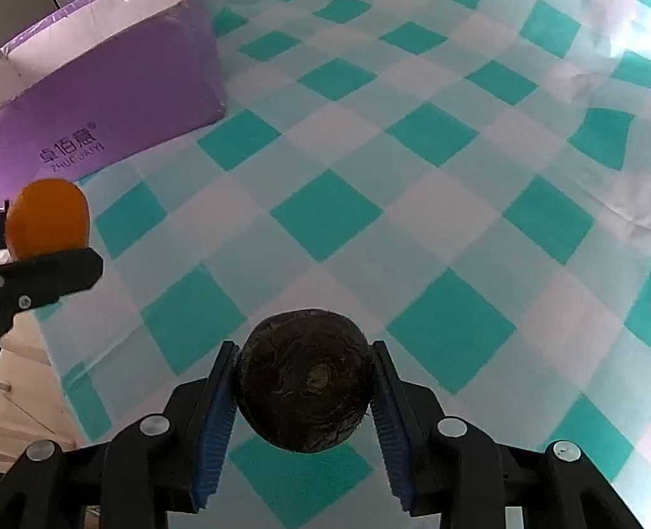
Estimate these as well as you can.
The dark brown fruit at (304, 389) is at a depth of 98 millimeters.
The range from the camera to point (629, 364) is 174 millimeters.
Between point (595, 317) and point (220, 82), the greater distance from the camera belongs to point (220, 82).
